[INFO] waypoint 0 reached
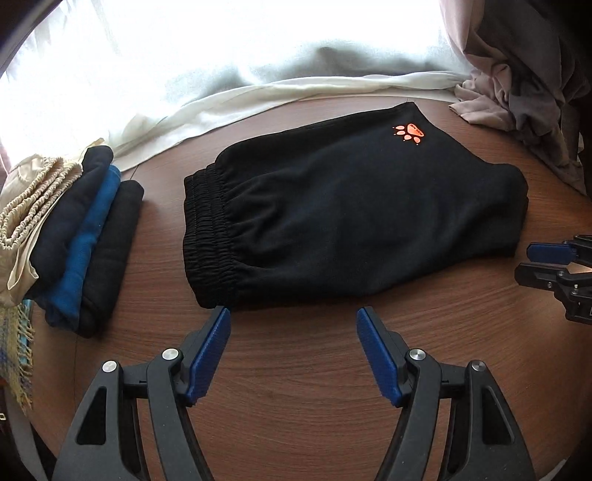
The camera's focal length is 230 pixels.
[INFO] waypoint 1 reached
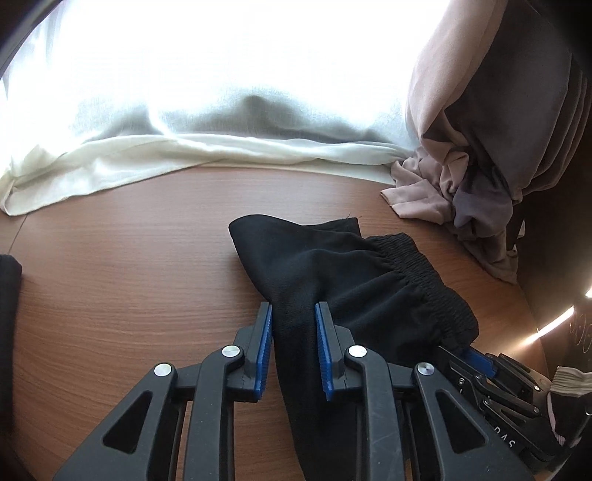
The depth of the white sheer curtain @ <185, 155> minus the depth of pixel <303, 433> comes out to 16 centimeters.
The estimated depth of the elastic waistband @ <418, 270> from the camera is 17 centimeters.
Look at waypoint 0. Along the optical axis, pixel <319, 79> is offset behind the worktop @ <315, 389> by 18 centimeters.
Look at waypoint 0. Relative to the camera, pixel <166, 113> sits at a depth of 34 centimeters.
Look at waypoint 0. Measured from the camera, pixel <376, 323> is 9 centimeters away.
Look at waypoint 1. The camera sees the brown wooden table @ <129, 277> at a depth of 17 centimeters.
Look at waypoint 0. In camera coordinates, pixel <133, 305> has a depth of 18 centimeters.
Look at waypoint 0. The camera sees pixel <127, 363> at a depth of 15 centimeters.
